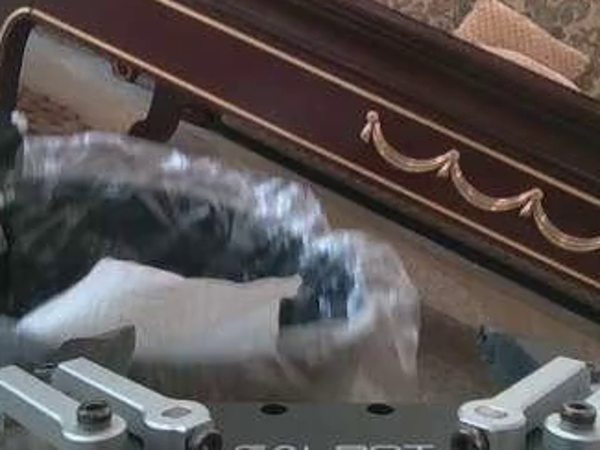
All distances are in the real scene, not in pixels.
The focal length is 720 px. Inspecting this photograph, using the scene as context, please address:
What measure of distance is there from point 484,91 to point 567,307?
4.574 feet

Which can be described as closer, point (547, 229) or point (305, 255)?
point (305, 255)

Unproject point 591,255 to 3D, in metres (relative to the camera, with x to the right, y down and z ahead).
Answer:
(0.354, 0.036, 0.895)

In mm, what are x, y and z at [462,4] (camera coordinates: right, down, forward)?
(580, -790, 2553)

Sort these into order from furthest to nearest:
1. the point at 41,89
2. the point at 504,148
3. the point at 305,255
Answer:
the point at 41,89, the point at 504,148, the point at 305,255

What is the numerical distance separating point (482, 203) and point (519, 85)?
0.505 feet

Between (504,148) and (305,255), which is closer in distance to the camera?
(305,255)

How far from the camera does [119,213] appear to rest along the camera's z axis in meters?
0.413

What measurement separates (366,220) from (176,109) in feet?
1.976

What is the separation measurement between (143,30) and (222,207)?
0.623m

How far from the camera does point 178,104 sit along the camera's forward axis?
1.725 metres

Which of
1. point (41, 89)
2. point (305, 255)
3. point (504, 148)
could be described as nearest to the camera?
point (305, 255)

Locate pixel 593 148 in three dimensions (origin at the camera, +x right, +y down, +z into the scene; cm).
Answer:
(34.5, -9.1, 85.7)

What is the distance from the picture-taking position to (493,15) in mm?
2496

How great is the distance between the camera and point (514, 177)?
892 millimetres

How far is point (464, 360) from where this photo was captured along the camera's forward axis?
1378 millimetres

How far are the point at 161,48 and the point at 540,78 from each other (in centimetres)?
48.4

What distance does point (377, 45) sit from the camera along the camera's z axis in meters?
0.885

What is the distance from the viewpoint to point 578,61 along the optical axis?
2.478 meters

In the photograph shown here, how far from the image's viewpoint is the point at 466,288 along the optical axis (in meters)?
1.839

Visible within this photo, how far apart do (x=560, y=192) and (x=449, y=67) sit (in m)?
0.203

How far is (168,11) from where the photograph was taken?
3.082 ft
